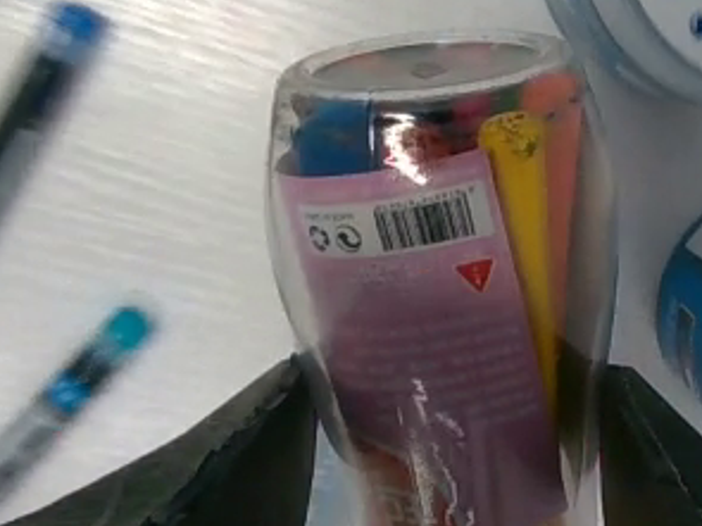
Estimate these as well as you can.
Input: Check: the spot at <374, 467> nearer than 7 cm to camera? (yes/no)
Output: No.
Input: What's the depth to the spot at <436, 312> (cm)?
Output: 11.9 cm.
Input: distance from camera to the spot at <415, 315> (cm)?
Output: 12.0 cm.
Input: How far off is the spot at <500, 332> from whoever took this picture (cm)?
Output: 12.0 cm.
Input: What's the range from the camera to the spot at <255, 308> (cm)?
Output: 22.7 cm.
Input: What is the distance between the spot at <374, 467> and the spot at <415, 315>, measured point to point (cm)?
Output: 2.5 cm.
